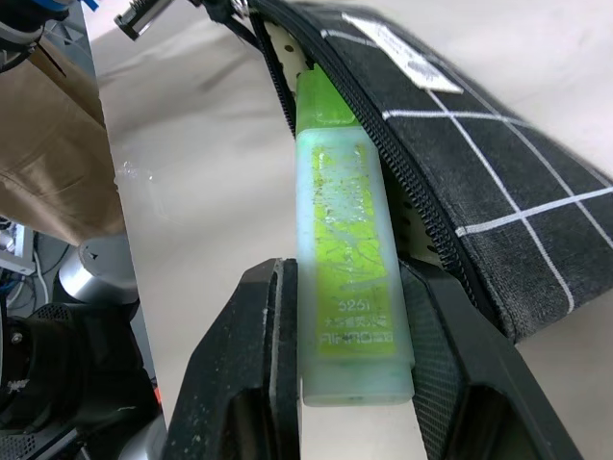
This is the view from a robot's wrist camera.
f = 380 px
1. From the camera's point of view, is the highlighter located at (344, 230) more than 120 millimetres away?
No
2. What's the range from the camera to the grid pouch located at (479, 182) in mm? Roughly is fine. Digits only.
115
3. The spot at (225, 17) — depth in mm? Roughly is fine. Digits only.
239
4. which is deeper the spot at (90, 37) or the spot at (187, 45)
spot at (90, 37)
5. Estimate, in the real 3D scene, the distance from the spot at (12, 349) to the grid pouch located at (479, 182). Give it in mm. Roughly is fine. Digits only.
313
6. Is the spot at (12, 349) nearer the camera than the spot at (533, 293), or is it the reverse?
spot at (533, 293)
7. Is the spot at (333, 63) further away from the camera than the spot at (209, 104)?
No
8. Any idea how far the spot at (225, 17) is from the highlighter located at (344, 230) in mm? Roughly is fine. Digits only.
207
